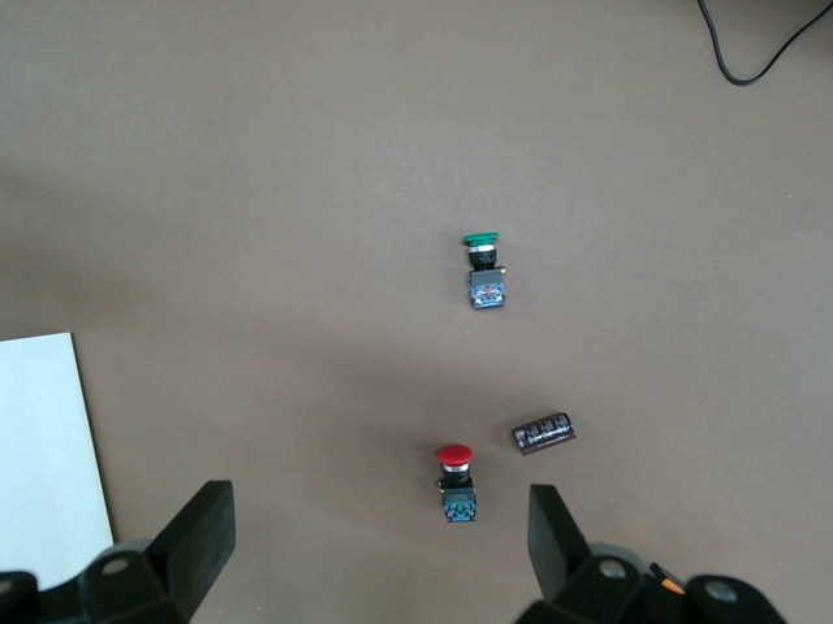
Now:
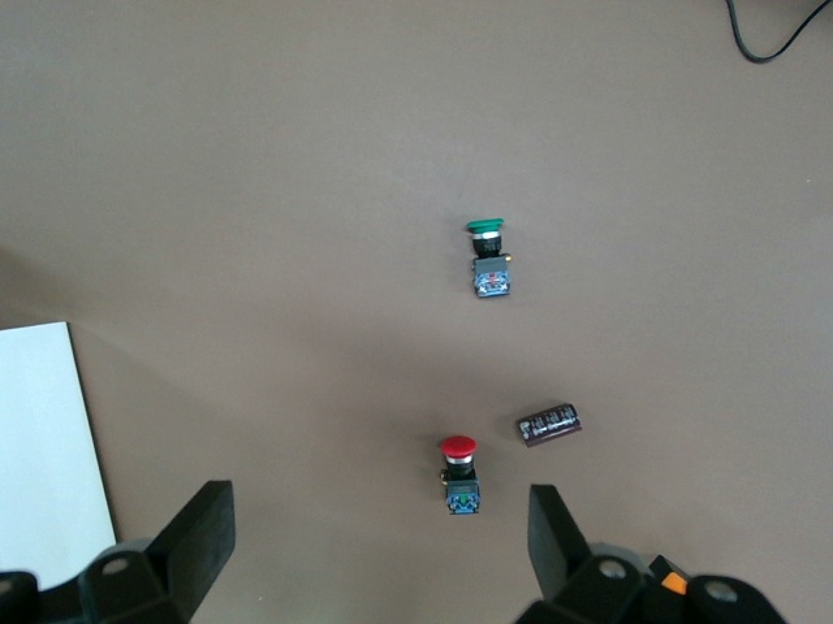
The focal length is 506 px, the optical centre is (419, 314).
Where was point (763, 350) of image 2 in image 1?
[751, 359]
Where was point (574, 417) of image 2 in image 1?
[568, 426]
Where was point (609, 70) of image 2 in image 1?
[599, 91]
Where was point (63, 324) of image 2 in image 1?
[67, 334]
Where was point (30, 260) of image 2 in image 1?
[36, 272]
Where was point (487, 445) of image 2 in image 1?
[483, 453]
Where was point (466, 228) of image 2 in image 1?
[462, 241]
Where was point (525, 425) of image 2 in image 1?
[520, 434]
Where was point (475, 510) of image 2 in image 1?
[472, 518]
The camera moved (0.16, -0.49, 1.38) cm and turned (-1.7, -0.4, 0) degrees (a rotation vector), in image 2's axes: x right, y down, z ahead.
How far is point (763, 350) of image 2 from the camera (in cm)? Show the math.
Match in image 1: (751, 359)
Lens distortion: small
With the camera's turn undone = (751, 359) rotated by (1.7, 0.4, 0) degrees = (755, 344)
Shift in x = 755 - 763 = -8 px, too small to triangulate
Estimated depth ≈ 53.3 cm
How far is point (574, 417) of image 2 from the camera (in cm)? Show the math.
Match in image 1: (568, 426)
Lens distortion: small
With the camera's turn undone = (568, 426) rotated by (1.7, 0.4, 0) degrees = (571, 411)
Shift in y = 411 - 417 = -6 px, too small to triangulate
Estimated depth ≈ 52.8 cm
